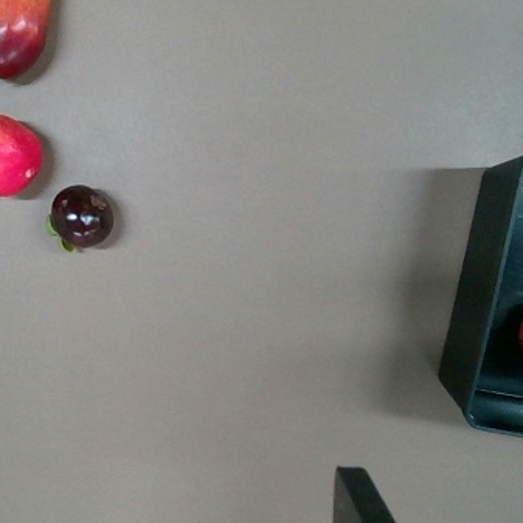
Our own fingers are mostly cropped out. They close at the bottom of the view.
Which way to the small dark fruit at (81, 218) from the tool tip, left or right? Left.
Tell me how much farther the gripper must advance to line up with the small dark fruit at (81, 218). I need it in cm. 40.8 cm.
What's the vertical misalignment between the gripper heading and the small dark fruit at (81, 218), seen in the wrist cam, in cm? 7.6 cm up.
